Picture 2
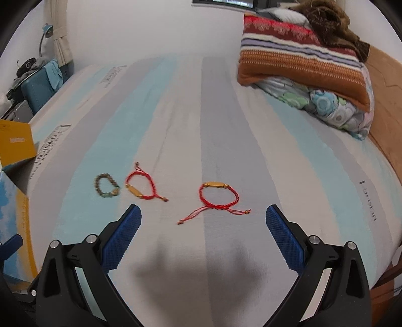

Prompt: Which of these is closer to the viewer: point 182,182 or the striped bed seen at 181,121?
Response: point 182,182

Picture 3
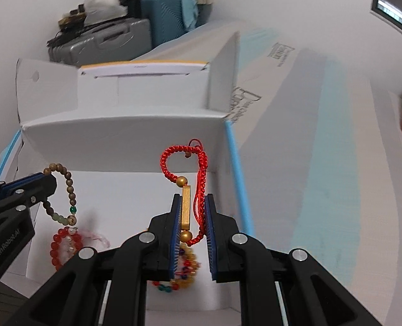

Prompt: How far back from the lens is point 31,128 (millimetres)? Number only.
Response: 220

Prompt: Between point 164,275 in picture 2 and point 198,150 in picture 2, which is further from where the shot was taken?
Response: point 198,150 in picture 2

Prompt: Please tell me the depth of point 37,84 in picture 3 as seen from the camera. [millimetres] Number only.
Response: 245

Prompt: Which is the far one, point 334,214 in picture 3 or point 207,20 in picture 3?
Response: point 207,20 in picture 3

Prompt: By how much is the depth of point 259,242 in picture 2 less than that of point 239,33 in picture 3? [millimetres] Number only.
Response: 644

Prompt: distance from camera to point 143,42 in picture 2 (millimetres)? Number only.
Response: 742

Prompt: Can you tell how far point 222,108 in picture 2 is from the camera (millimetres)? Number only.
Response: 489

